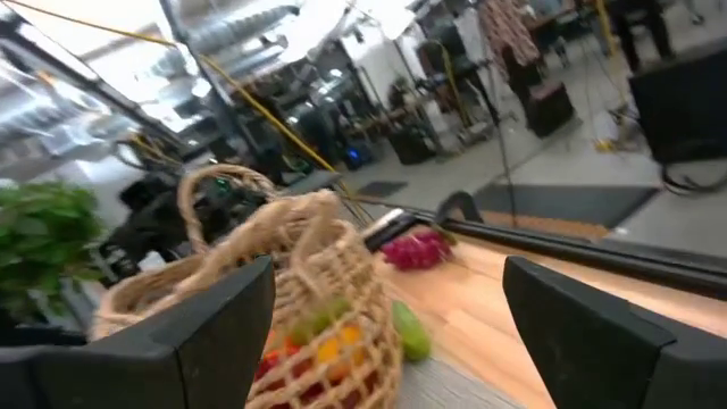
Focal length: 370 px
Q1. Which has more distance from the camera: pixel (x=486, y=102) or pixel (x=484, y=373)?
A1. pixel (x=486, y=102)

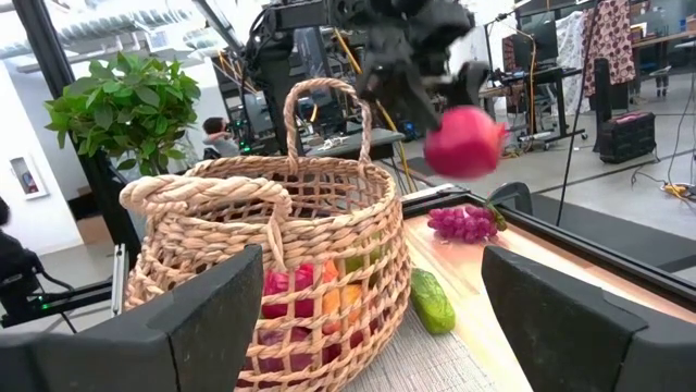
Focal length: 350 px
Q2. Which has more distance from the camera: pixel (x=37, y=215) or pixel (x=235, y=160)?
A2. pixel (x=37, y=215)

